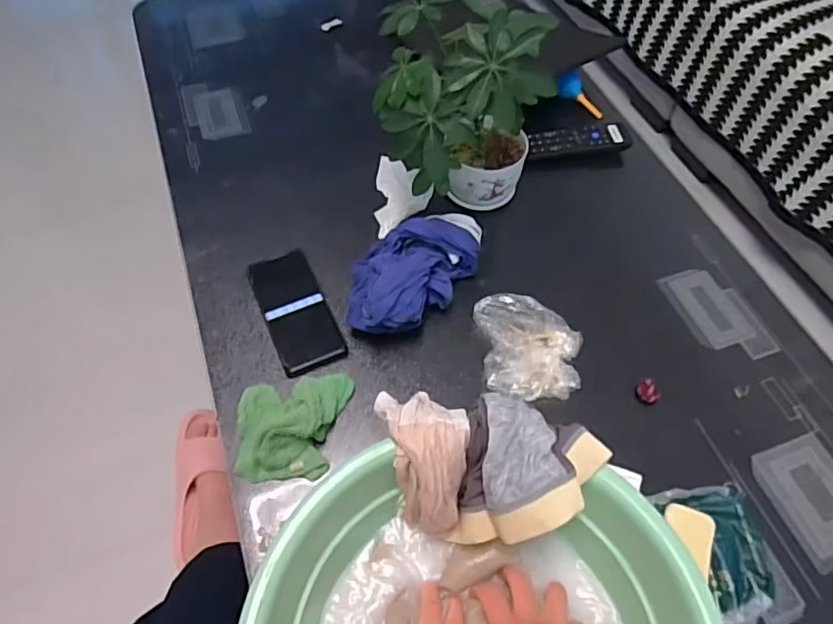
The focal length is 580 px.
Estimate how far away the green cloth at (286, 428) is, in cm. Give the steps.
Edges: (238, 401), (350, 401)
Physical size across the view ≈ 11.7 cm
Size in pixels = 350 - 238 = 112 px
Depth = focal length · physical size / size in pixels = 580 · 11.7 / 112 = 60.6 cm
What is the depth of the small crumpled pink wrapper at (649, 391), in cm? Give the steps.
Edges: (647, 377), (647, 405)
Physical size across the view ≈ 3.1 cm
Size in pixels = 405 - 377 = 28 px
Depth = focal length · physical size / size in pixels = 580 · 3.1 / 28 = 64.2 cm
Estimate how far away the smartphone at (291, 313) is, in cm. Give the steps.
Edges: (273, 258), (318, 367)
Physical size across the view ≈ 14.3 cm
Size in pixels = √((318 - 273)² + (367 - 258)²) = 118 px
Depth = focal length · physical size / size in pixels = 580 · 14.3 / 118 = 70.3 cm
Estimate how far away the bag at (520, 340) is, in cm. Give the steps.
Edges: (481, 333), (580, 334)
Physical size across the view ≈ 11.5 cm
Size in pixels = √((580 - 481)² + (334 - 333)²) = 99 px
Depth = focal length · physical size / size in pixels = 580 · 11.5 / 99 = 67.4 cm
